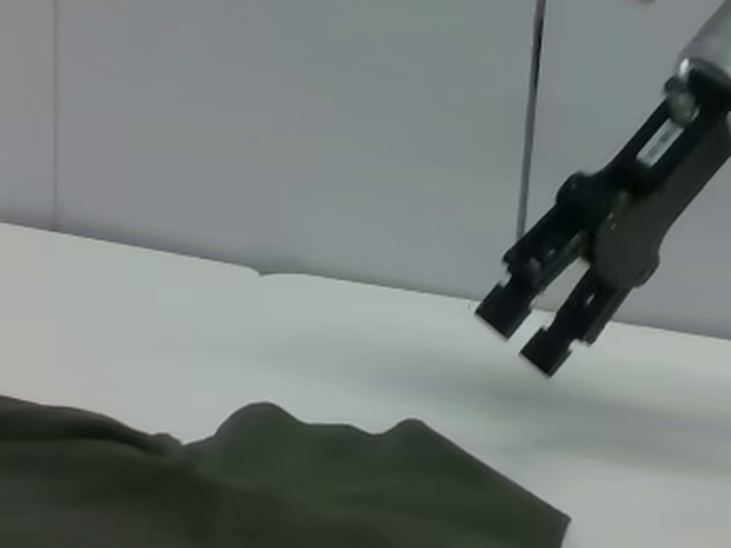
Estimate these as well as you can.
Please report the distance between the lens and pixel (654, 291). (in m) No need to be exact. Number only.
0.86
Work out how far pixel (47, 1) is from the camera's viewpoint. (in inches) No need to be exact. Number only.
38
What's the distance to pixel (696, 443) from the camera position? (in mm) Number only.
670
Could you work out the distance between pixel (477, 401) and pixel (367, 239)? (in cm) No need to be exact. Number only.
24
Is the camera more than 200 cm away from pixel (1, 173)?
no
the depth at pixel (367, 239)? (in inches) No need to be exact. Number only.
36
